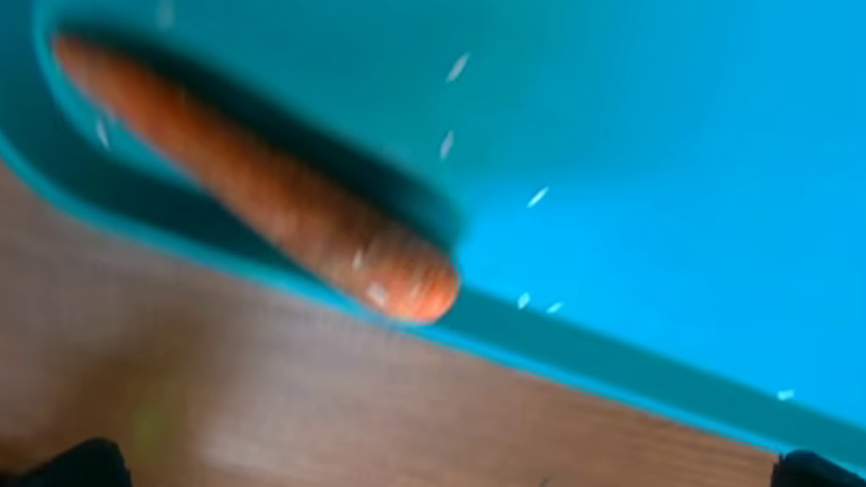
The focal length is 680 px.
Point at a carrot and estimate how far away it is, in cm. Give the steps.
Position in the image: (351, 245)
Endpoints: (60, 63), (448, 306)
Size in the image = sqrt((448 - 60)^2 + (306 - 63)^2) = 458 px
True size ≈ 12.4 cm
Depth = focal length * true size / size in the image = 680 * 12.4 / 458 = 18.4 cm
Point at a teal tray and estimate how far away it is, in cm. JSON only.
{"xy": [761, 197], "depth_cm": 21.4}
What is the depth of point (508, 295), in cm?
23.3
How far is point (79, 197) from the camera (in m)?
0.19
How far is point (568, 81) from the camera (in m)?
0.19
